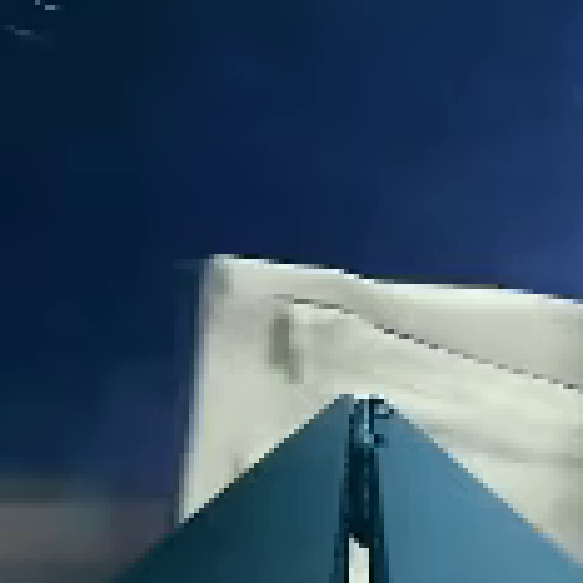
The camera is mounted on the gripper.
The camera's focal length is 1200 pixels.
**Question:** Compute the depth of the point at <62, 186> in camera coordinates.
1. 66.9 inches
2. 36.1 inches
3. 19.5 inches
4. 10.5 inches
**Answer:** 3

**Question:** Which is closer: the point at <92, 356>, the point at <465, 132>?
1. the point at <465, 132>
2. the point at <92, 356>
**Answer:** 2

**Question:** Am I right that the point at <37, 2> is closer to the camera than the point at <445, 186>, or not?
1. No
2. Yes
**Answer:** 2

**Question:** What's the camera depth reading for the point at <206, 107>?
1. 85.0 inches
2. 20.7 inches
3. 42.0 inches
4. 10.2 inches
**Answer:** 2

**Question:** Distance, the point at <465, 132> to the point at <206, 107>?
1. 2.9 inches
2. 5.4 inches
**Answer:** 2

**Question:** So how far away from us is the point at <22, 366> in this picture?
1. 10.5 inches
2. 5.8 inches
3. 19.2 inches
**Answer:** 3

